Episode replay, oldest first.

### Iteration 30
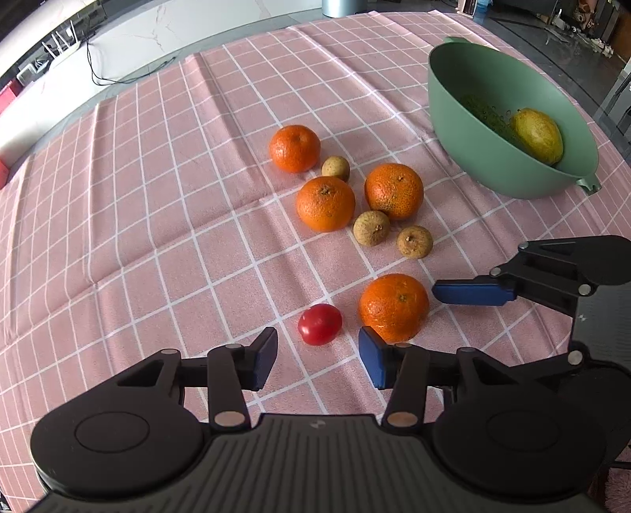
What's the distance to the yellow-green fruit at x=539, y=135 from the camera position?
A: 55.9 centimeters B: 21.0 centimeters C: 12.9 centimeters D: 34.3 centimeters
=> B

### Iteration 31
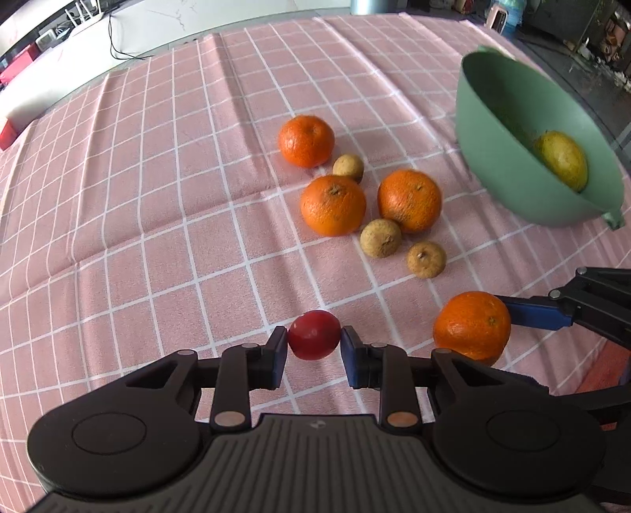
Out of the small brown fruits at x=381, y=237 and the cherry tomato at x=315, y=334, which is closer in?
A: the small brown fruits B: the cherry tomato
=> B
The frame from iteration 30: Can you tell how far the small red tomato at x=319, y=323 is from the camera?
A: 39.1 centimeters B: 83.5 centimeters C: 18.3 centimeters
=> C
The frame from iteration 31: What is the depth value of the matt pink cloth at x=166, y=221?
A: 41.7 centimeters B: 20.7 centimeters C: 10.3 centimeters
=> B

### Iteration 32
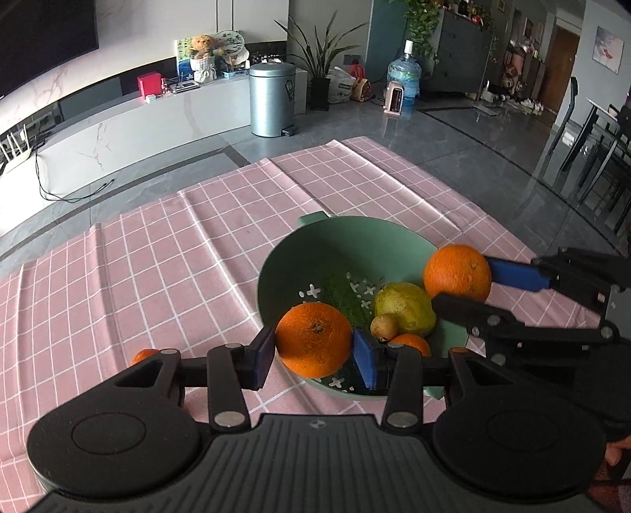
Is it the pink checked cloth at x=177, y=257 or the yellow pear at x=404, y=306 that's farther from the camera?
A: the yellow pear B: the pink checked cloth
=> B
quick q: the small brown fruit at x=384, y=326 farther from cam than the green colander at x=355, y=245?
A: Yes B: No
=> B
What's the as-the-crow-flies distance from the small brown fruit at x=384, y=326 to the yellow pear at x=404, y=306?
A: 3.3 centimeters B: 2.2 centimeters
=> A

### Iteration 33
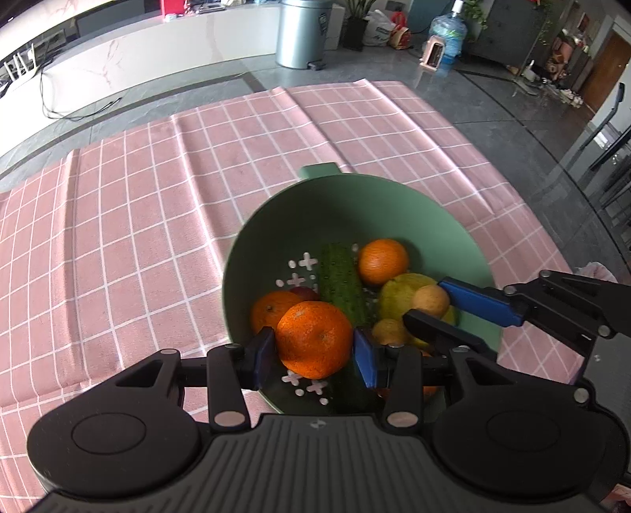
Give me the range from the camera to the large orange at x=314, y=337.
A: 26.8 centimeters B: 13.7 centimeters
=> B
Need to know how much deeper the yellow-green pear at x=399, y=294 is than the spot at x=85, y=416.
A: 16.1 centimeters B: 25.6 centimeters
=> A
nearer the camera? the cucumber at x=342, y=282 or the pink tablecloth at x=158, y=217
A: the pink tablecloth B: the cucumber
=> B
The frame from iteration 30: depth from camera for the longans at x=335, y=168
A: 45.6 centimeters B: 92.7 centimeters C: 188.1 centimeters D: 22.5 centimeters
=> D
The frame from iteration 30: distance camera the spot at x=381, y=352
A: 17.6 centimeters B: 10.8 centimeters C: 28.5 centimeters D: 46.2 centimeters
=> B
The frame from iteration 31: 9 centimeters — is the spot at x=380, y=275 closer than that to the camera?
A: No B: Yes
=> A
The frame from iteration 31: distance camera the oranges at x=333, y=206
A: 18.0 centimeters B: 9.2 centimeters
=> A
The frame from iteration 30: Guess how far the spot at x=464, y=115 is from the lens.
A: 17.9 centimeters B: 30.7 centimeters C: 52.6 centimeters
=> A
